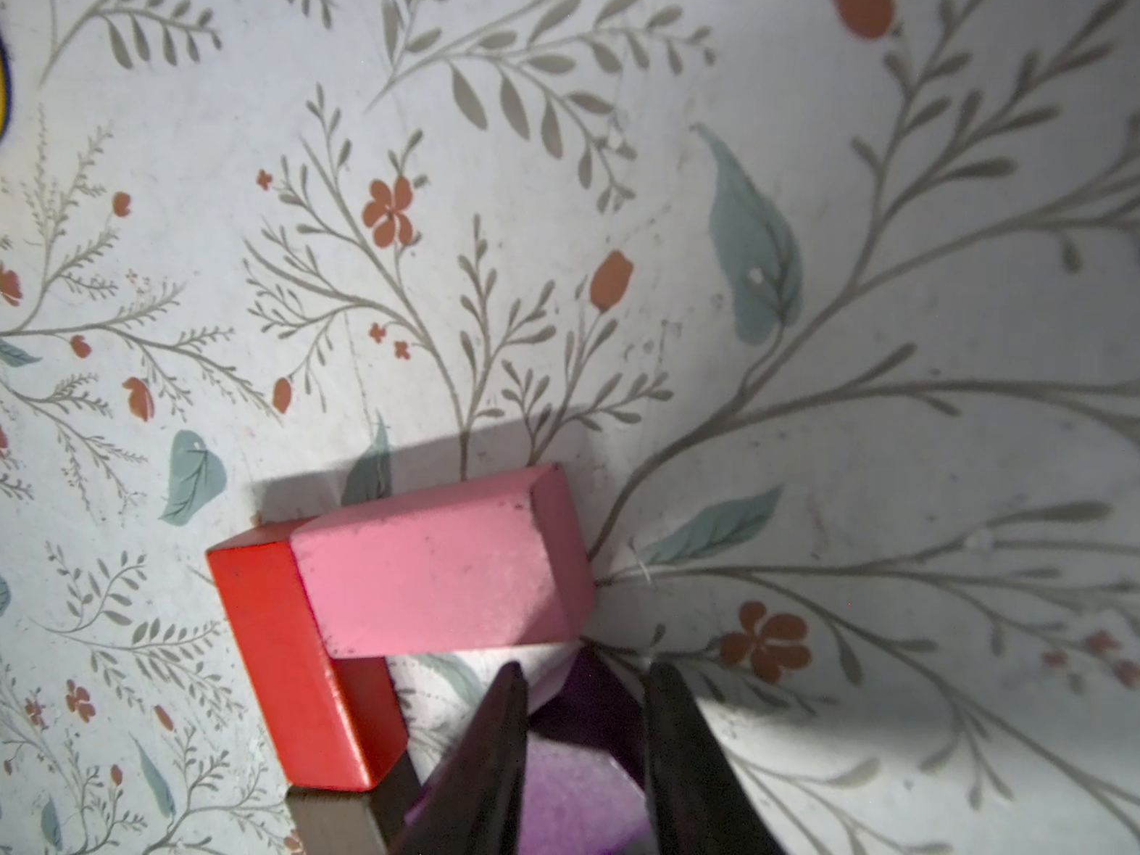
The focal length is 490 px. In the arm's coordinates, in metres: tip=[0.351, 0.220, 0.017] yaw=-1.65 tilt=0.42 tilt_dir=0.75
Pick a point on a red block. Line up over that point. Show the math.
Red block: pixel (336, 726)
Going straight down, the gripper lands at: (600, 683)
Offset right in the image ≈ -0.061 m
Offset up in the image ≈ -0.022 m
Image right, in the arm's axes = (cos(yaw), sin(yaw)) = (cos(-1.65), sin(-1.65)) = (-0.079, -0.997)
Image up, in the arm's axes = (-sin(yaw), cos(yaw)) = (0.997, -0.079)
Move = offset right · image right + offset up · image up = -0.061 · (-0.079, -0.997) + (-0.022) · (0.997, -0.079) = (-0.017, 0.063) m
New position = tip + move = (0.351, 0.220) + (-0.017, 0.063) = (0.334, 0.283) m
Length of the move = √((-0.017)² + 0.063²) = 0.065 m
Lined up before the move (within 0.02 m)? 0.065 ≥ 0.02, so no
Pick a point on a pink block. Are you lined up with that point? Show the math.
Pink block: pixel (457, 566)
Going straight down, the gripper lands at: (600, 683)
Offset right in the image ≈ -0.025 m
Offset up in the image ≈ 0.023 m
Image right, in the arm's axes = (cos(yaw), sin(yaw)) = (cos(-1.65), sin(-1.65)) = (-0.079, -0.997)
Image up, in the arm's axes = (-sin(yaw), cos(yaw)) = (0.997, -0.079)
Move = offset right · image right + offset up · image up = -0.025 · (-0.079, -0.997) + 0.023 · (0.997, -0.079) = (0.025, 0.023) m
New position = tip + move = (0.351, 0.220) + (0.025, 0.023) = (0.376, 0.243) m
Length of the move = √(0.025² + 0.023²) = 0.034 m
Lined up (within 0.02 m)? 0.034 ≥ 0.02, so no
